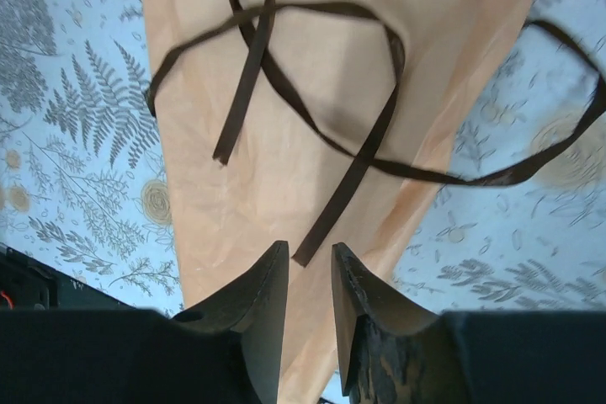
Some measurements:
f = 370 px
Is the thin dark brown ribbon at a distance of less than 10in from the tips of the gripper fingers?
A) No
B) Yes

B

